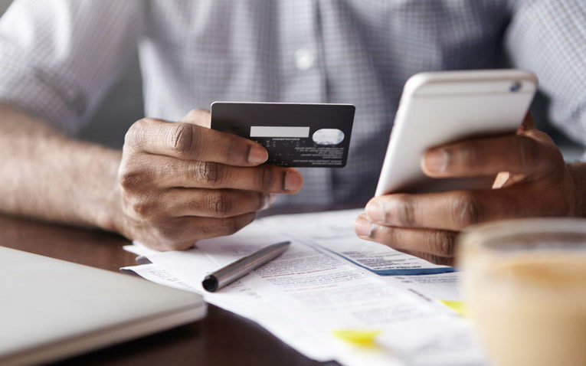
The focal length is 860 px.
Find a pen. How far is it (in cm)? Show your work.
Pixel: (243, 266)
Opposite edges: (204, 286), (290, 242)
Span in the image = √((290 - 204)² + (286 - 242)²) = 97 px
Actual span ≈ 5.8 cm
Distance from the camera = focal length × actual span / span in the image = 860 × 5.8 / 97 = 51.4 cm
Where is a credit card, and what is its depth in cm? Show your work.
Pixel: (291, 131)
Opposite edges: (211, 116), (349, 142)
Span in the image = √((349 - 211)² + (142 - 116)²) = 140 px
Actual span ≈ 8.8 cm
Distance from the camera = focal length × actual span / span in the image = 860 × 8.8 / 140 = 54.1 cm
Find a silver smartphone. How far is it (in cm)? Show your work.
Pixel: (451, 122)
Opposite edges: (374, 194), (528, 71)
Span in the image = √((528 - 374)² + (194 - 71)²) = 197 px
Actual span ≈ 10.5 cm
Distance from the camera = focal length × actual span / span in the image = 860 × 10.5 / 197 = 45.8 cm
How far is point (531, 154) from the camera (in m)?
0.486
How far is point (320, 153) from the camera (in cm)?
55.8
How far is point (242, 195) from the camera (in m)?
0.570
